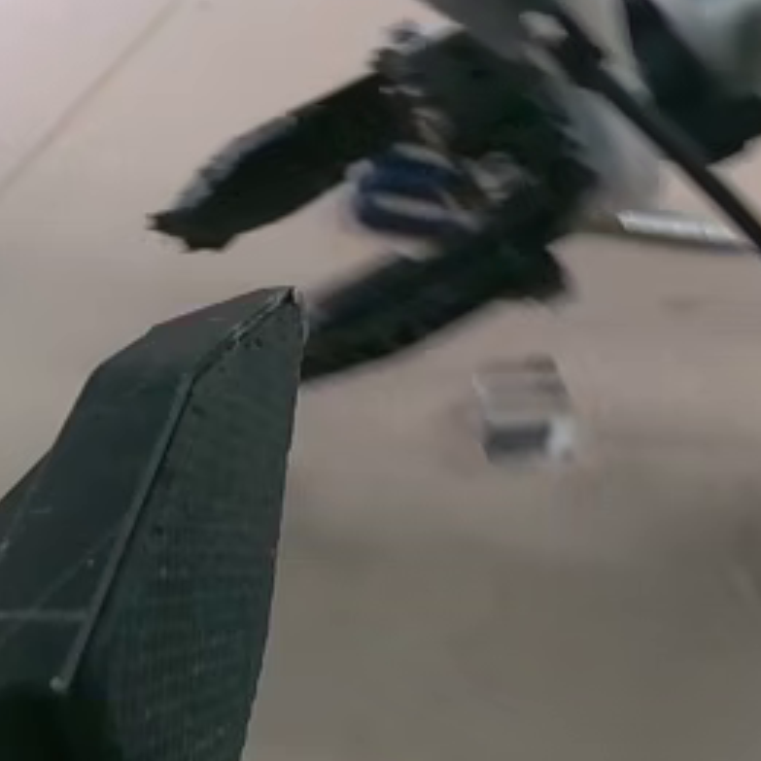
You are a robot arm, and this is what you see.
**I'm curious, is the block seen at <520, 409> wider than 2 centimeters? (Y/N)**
Y

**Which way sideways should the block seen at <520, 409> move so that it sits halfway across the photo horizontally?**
Left

